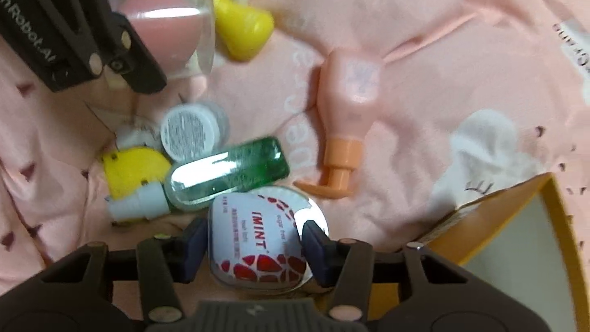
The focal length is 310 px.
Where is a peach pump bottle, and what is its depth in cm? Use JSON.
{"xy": [349, 82], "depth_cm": 19.4}
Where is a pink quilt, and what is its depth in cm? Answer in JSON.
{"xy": [479, 32], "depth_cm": 21.2}
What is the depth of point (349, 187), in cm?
21.0
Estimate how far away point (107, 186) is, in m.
0.22
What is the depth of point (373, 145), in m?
0.21
